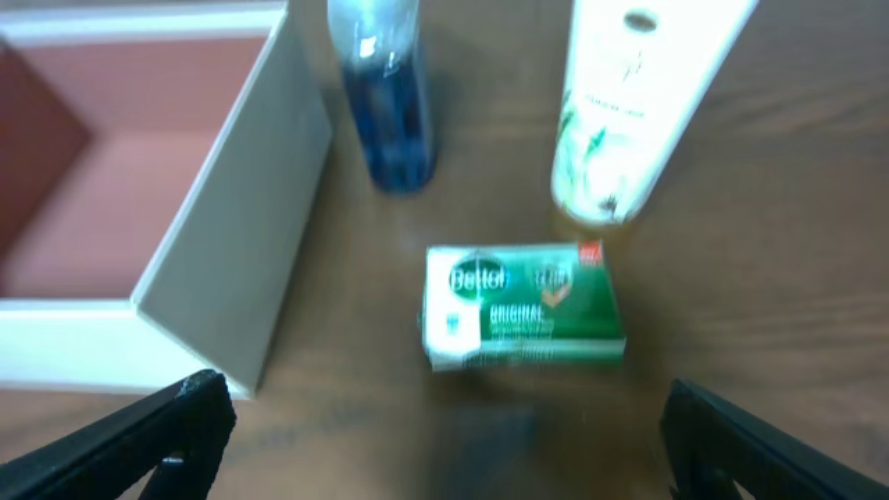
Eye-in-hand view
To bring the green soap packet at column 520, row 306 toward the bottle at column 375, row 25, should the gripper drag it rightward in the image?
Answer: no
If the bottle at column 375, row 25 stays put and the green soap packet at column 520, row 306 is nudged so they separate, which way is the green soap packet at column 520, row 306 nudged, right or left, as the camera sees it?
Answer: right
